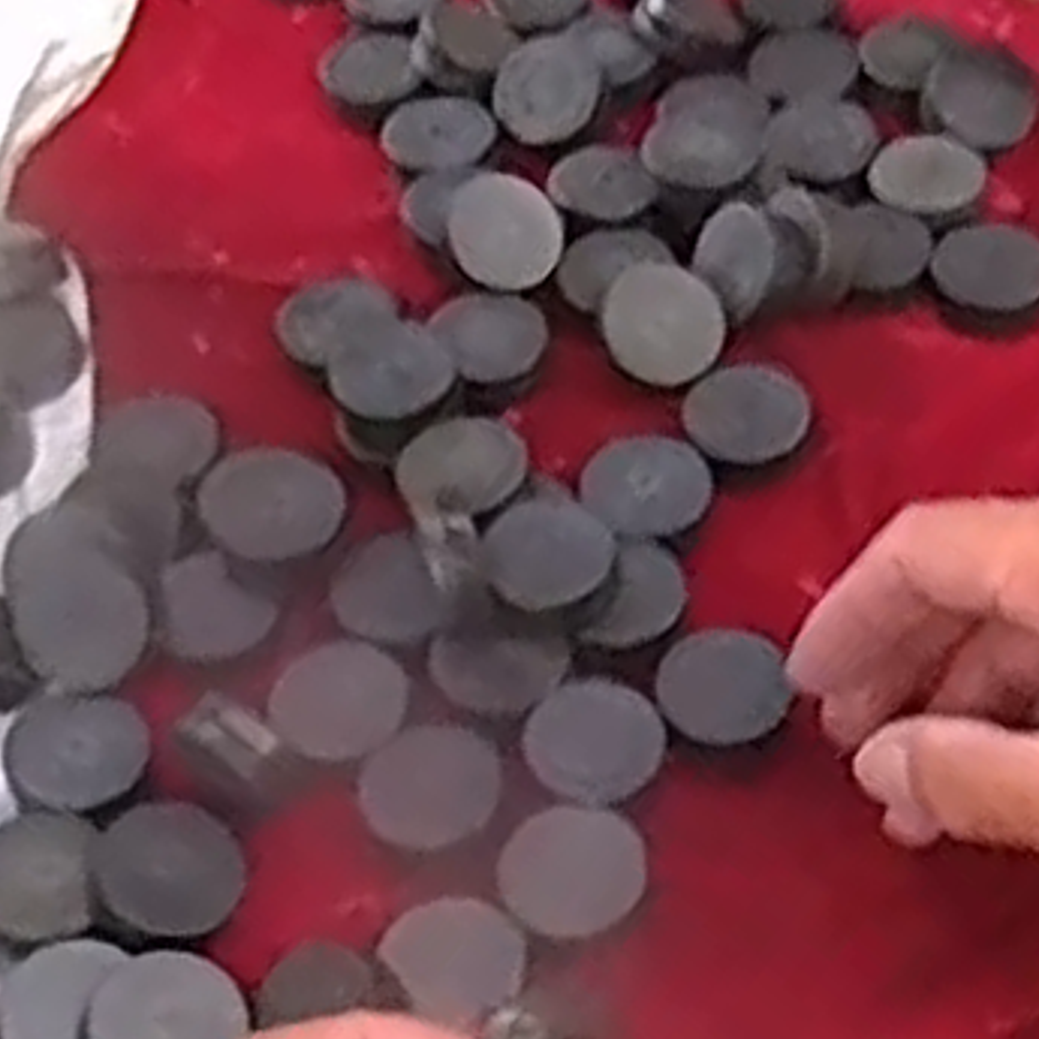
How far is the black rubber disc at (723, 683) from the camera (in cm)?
45.2
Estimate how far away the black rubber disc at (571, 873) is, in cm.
41.9
